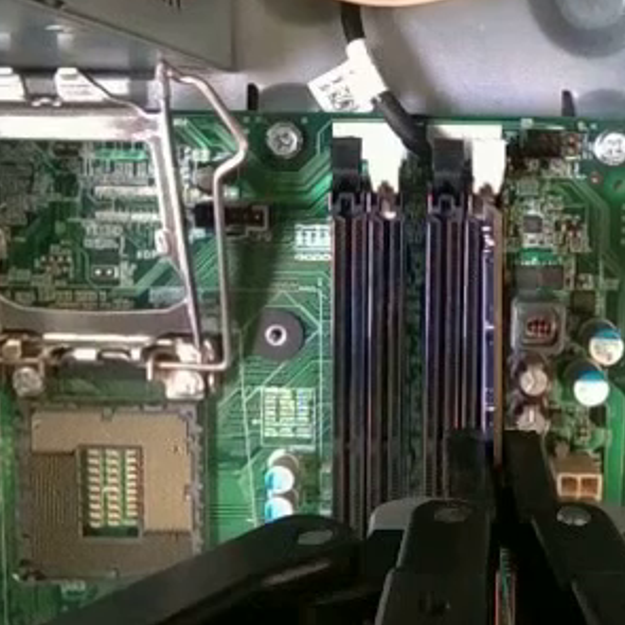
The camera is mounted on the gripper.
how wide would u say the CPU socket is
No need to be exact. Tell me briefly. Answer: Looks like 4 centimetres.
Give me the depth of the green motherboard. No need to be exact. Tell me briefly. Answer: Somewhere near 19 centimetres.
